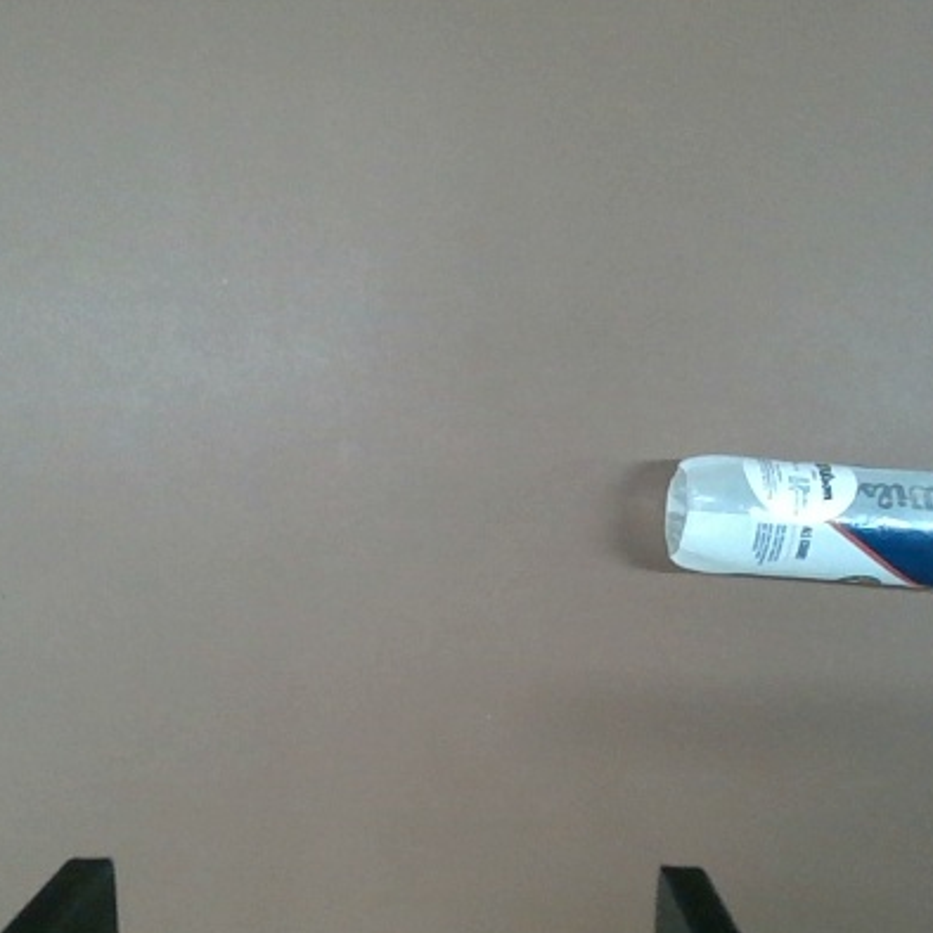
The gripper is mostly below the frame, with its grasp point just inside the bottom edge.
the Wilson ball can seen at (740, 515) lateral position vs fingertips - 18.8 cm right.
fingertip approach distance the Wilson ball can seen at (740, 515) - 40.0 cm.
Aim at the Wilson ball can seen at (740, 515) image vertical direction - Up.
